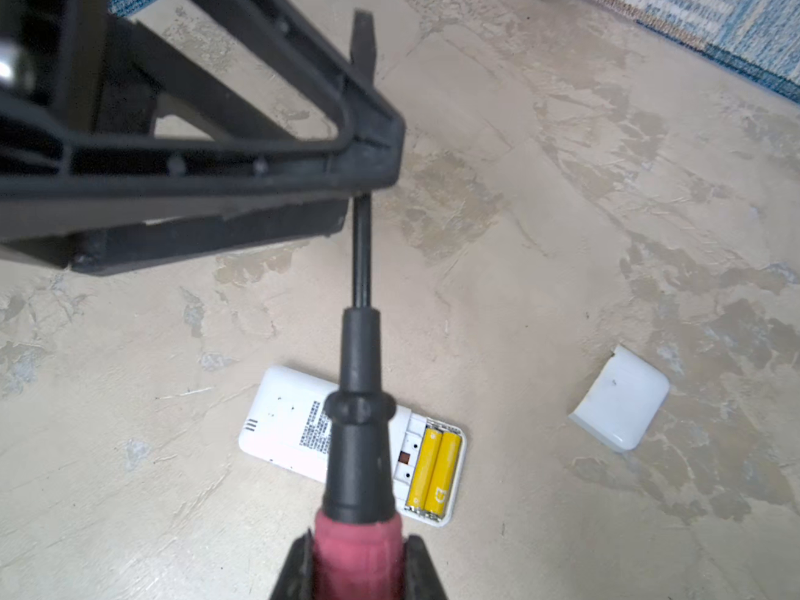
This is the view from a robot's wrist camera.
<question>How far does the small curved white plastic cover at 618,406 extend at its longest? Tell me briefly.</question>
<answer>Probably 54 mm.</answer>
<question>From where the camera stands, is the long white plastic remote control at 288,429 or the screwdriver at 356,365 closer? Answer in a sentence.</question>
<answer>The screwdriver is closer.</answer>
